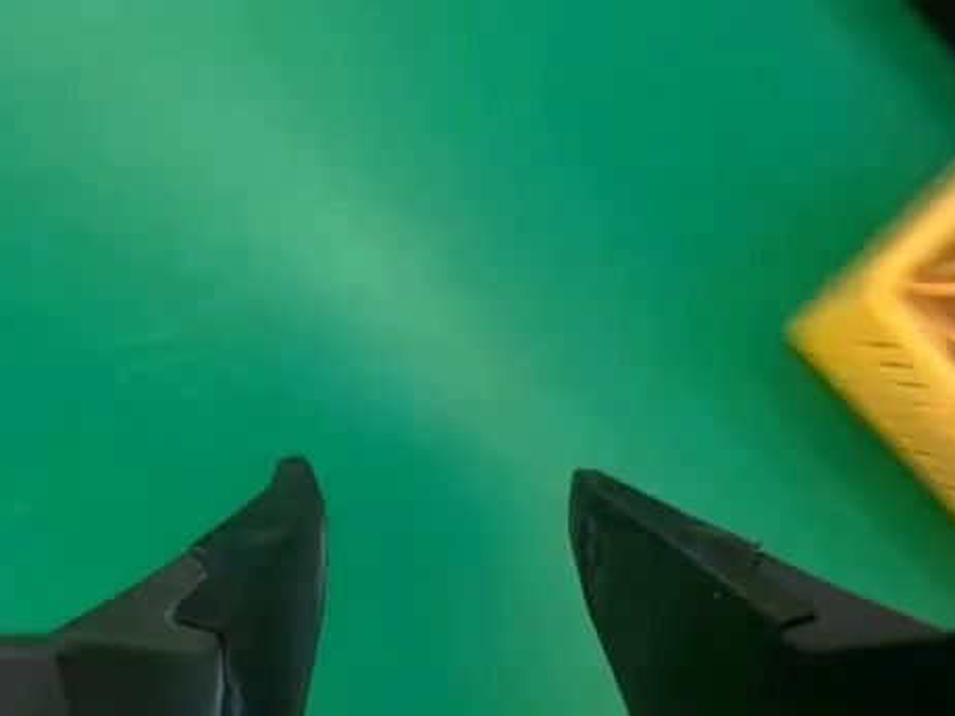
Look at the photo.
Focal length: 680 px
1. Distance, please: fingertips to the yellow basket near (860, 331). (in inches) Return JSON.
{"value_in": 5.0}
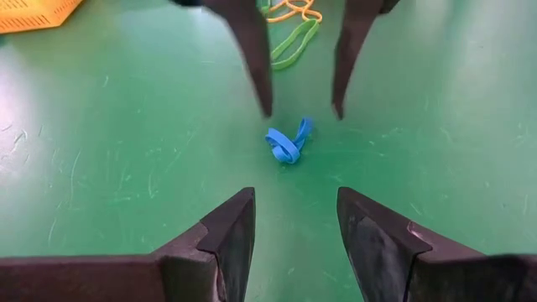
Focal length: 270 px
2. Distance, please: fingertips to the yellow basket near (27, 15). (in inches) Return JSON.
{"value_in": 17.2}
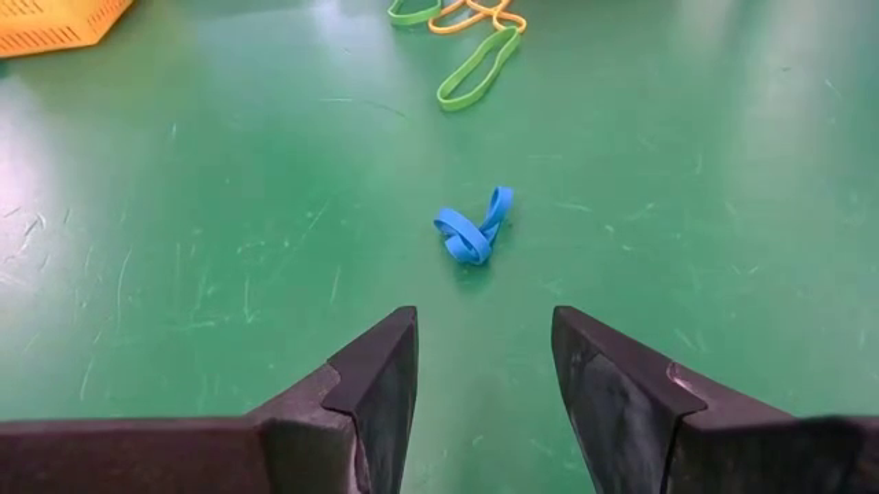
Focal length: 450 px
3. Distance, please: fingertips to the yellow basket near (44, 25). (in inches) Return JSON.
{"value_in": 17.2}
